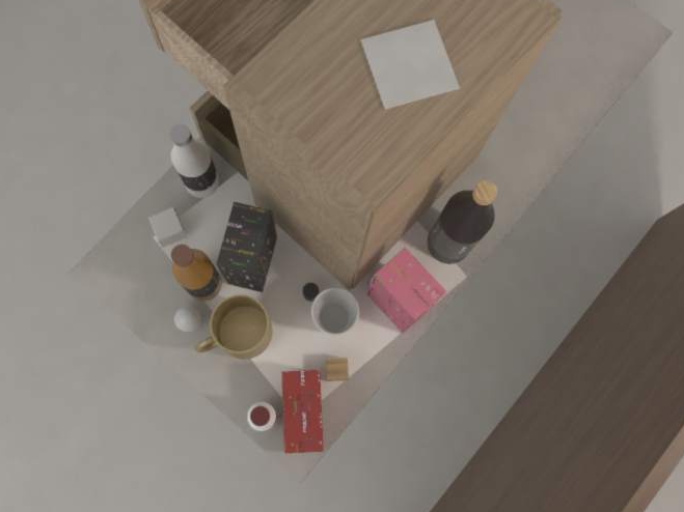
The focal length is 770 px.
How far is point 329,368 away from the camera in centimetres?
125.1

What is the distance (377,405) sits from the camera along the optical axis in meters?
1.920

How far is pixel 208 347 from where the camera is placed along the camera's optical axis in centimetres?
125.3

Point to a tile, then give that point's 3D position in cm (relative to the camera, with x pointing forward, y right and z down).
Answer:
[409, 64], at (88.0, 7.7, -22.0)

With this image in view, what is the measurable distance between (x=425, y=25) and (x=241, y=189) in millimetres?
553

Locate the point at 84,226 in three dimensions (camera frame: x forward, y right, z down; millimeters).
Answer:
(1992, -670, -77)

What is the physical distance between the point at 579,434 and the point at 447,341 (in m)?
0.693

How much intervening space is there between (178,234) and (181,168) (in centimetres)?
13.6

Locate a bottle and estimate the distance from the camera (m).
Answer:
(262, 417), 1.163 m

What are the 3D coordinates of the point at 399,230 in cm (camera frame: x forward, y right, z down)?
(121.0, 9.0, -4.0)

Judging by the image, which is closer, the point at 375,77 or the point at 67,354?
the point at 375,77

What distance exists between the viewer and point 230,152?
125.4cm

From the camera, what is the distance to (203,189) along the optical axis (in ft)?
4.254

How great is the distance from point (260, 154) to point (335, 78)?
7.10 inches

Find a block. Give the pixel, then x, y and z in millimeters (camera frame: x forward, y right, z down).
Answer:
(167,227), at (1281, -291, -48)

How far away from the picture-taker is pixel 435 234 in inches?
49.19

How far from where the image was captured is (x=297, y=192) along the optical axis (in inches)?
40.01

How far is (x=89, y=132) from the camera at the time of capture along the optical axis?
2.049 meters
